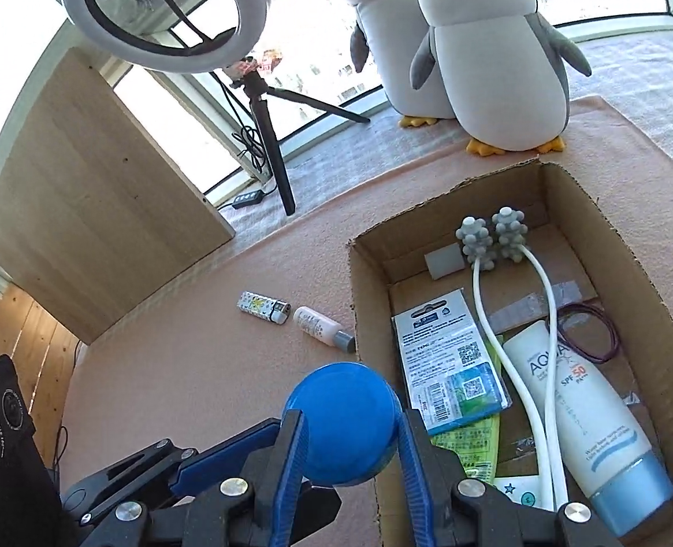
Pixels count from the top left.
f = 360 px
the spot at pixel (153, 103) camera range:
49.3 cm
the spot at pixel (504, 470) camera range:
17.5 cm
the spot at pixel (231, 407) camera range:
33.7 cm
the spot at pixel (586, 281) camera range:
20.9 cm
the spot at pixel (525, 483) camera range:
14.0 cm
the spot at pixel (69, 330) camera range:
69.7 cm
